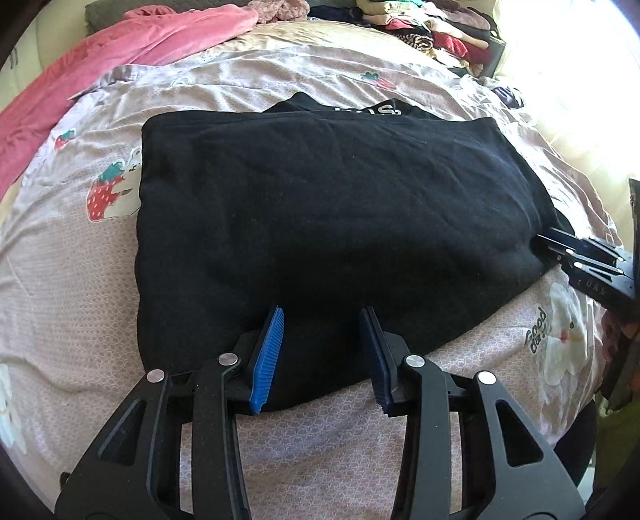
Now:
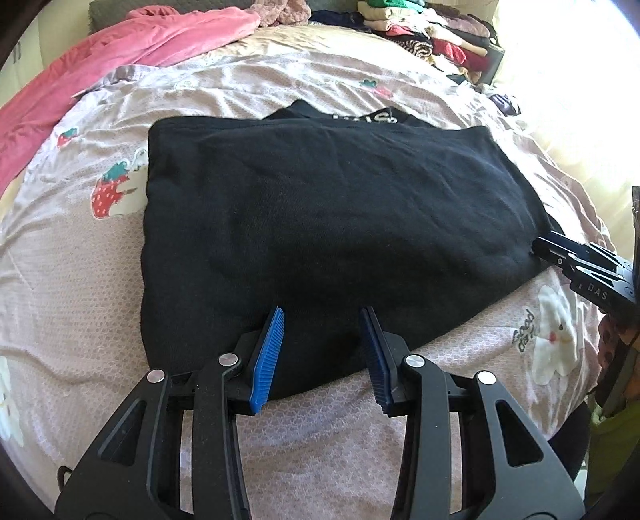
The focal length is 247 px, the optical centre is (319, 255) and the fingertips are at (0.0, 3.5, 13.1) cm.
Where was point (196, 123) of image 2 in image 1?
[191, 119]
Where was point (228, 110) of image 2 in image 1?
[226, 106]
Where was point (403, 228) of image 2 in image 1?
[409, 226]
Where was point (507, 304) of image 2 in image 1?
[519, 303]
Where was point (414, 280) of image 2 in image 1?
[420, 281]
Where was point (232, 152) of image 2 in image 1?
[230, 148]
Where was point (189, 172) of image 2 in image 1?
[185, 171]
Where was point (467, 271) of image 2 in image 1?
[478, 270]
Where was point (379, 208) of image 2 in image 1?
[383, 206]
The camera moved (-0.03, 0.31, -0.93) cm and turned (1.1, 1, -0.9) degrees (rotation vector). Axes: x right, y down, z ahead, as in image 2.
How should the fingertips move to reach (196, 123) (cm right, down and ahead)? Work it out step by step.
Same point in image 1: (191, 119)
Lens distortion: too large to triangulate
Estimated depth ~ 16.5 cm
Right of the camera ~ -10.3 cm
Down from the camera ~ -11.0 cm
Offset = (right, down, depth) - fingertips = (-10.3, -11.0, 16.5) - (0.0, 3.5, 13.1) = (-10.3, -14.5, 3.4) cm
Is that point where the fingertips would close? no
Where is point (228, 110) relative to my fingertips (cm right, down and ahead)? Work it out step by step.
Same point in image 1: (226, 106)
Lens distortion: too large to triangulate
Estimated depth ~ 24.0 cm
Right of the camera ~ -10.7 cm
Down from the camera ~ -17.1 cm
Offset = (right, down, depth) - fingertips = (-10.7, -17.1, 24.0) - (0.0, 3.5, 13.1) = (-10.7, -20.6, 10.9) cm
Is that point where the fingertips would close? no
